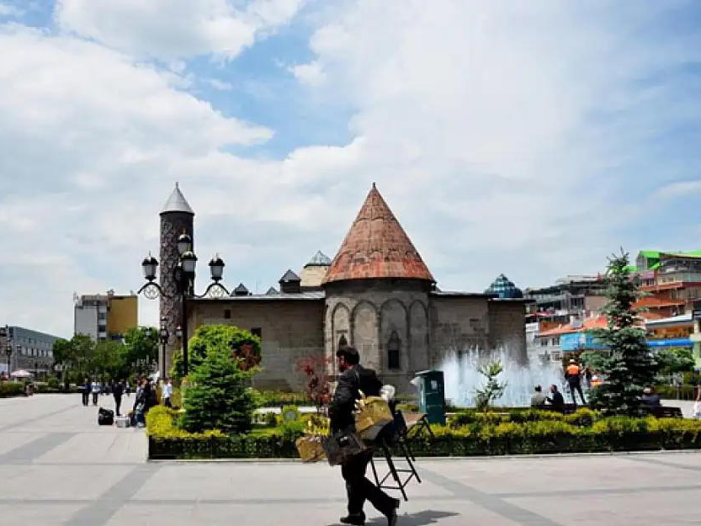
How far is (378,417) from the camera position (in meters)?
7.94

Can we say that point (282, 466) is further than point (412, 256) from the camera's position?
No

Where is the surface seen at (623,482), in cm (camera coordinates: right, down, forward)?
(379, 305, 1108)

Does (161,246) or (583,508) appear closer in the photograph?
(583,508)

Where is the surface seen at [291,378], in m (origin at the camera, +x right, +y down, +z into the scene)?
(-3.12, 6.10, 41.98)

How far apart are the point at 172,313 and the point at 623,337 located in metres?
41.9

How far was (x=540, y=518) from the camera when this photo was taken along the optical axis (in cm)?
839

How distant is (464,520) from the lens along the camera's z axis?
27.5 feet

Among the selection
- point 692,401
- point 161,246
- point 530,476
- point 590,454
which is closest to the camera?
point 530,476

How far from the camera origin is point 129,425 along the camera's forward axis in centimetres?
2434

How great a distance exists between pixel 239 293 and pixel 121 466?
52.7 meters

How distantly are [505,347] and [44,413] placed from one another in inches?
989

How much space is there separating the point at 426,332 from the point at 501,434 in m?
25.0

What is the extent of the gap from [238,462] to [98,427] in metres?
11.7

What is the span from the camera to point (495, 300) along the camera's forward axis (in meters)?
45.8

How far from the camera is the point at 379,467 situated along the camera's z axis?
540 inches

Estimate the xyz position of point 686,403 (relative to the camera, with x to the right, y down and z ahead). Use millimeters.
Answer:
(15060, 6308, 35926)

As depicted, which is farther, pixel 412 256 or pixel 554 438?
pixel 412 256

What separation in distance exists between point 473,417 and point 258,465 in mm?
5884

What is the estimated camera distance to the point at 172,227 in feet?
189

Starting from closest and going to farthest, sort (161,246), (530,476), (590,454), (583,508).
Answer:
(583,508) → (530,476) → (590,454) → (161,246)

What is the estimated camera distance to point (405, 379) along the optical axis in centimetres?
3865

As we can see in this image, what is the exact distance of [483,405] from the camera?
753 inches
